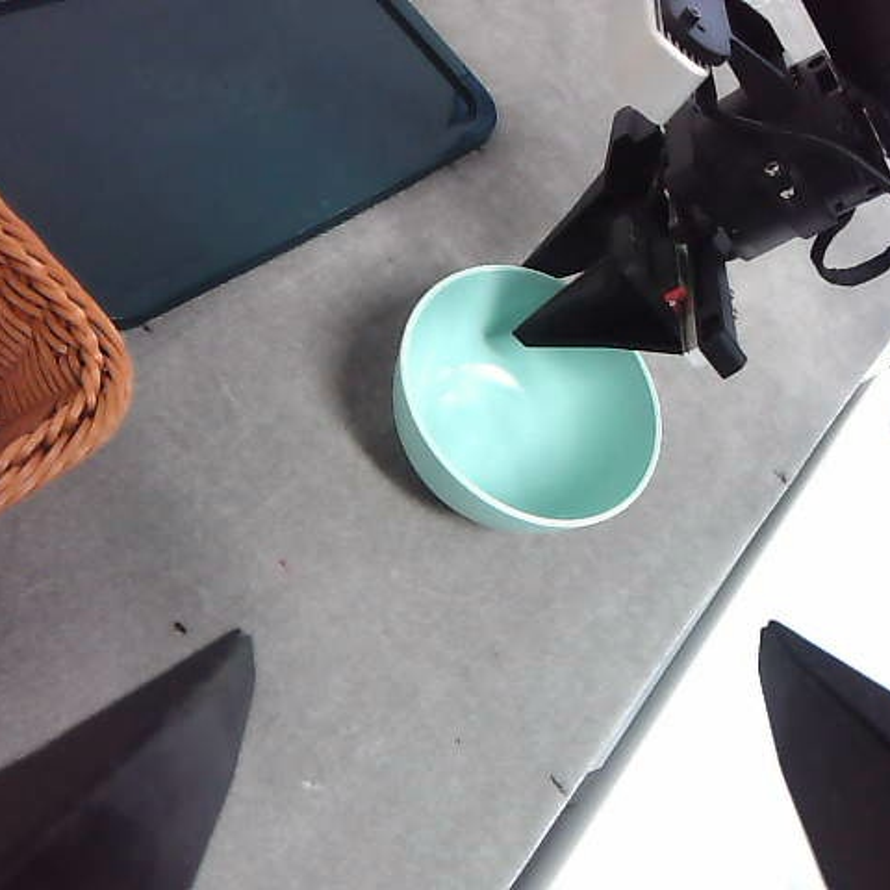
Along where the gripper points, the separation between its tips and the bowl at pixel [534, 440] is 27 cm.
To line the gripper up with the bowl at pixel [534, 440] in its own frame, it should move 1 cm to the right and 7 cm down.
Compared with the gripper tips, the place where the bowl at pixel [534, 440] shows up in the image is higher.
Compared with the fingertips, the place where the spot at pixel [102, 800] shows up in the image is lower.
